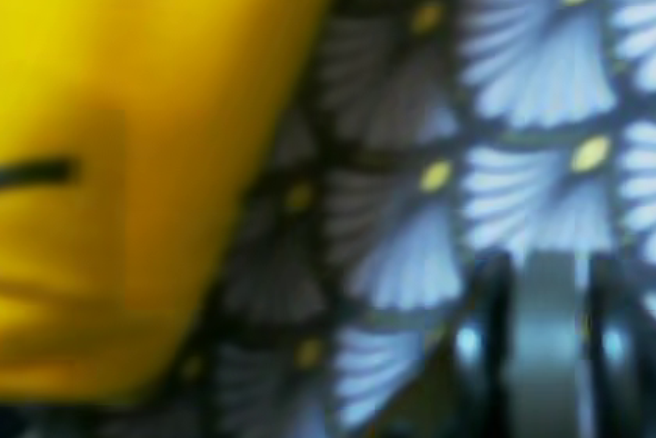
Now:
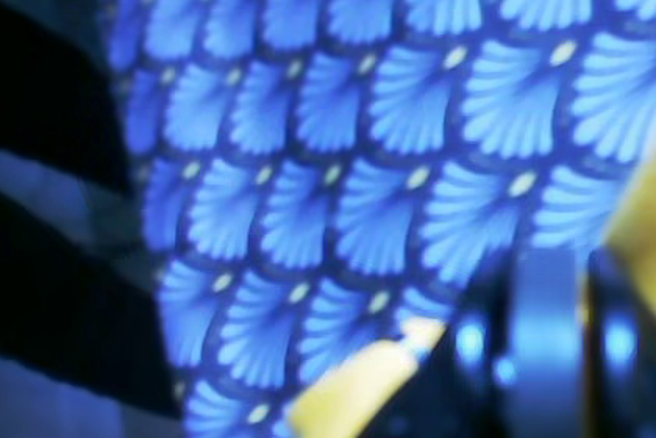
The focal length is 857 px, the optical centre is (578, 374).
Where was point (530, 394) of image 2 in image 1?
moved
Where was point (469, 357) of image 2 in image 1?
on the gripper
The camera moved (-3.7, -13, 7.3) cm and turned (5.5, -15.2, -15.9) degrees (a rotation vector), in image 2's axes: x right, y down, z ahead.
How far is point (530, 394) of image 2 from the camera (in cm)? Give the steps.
Match in image 1: it moved, so can't triangulate
Depth by eye: about 9.3 cm
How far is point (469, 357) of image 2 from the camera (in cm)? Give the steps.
Match in image 1: it moves with the camera, so can't triangulate
Depth by eye: about 9.6 cm
